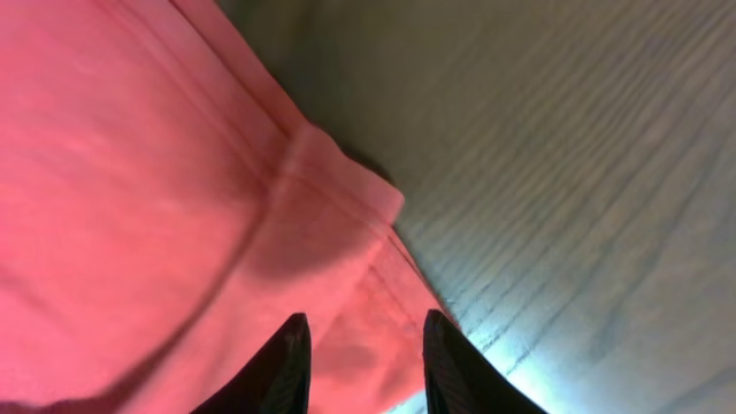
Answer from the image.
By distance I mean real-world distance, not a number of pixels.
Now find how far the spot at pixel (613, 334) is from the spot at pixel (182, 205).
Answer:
188 mm
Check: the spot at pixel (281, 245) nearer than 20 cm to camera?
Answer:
yes
